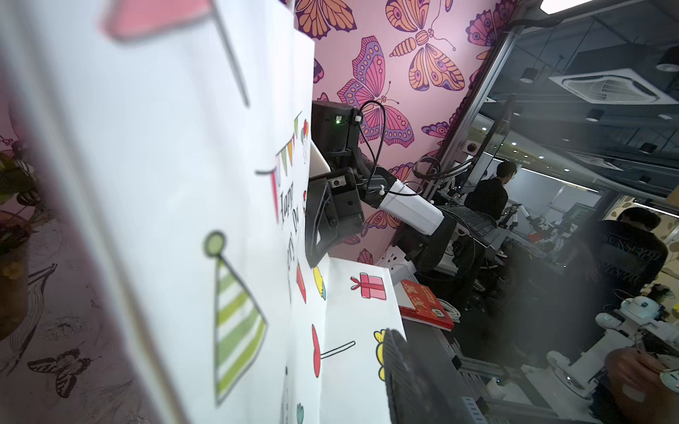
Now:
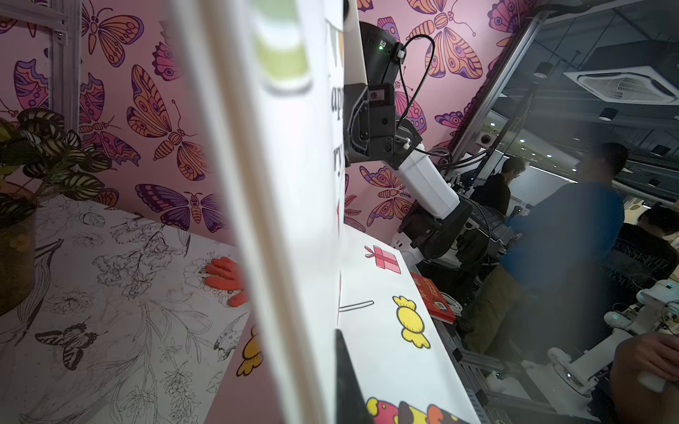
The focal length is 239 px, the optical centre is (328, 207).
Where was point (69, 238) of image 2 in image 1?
[63, 262]
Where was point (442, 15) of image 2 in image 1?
[423, 32]
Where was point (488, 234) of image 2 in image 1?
[480, 240]
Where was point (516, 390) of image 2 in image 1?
[517, 396]
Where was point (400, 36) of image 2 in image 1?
[384, 53]
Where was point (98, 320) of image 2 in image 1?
[92, 345]
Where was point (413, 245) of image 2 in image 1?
[407, 258]
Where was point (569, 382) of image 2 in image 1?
[569, 385]
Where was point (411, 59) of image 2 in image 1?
[396, 75]
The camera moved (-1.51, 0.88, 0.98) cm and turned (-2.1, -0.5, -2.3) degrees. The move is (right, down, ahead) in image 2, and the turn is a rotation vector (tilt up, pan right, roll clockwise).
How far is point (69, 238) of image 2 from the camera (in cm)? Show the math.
In image 1: (63, 262)
Lens distortion: small
With the camera's turn undone = (63, 262) rotated by (2.1, 0.5, 2.3) degrees = (68, 242)
Parallax in y = 242 - 238 = 4 px, too small to triangulate
Estimated depth ≈ 54.8 cm
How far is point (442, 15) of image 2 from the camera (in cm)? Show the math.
In image 1: (423, 32)
Lens distortion: small, but non-square pixels can throw off triangulation
Estimated depth ≈ 57.8 cm
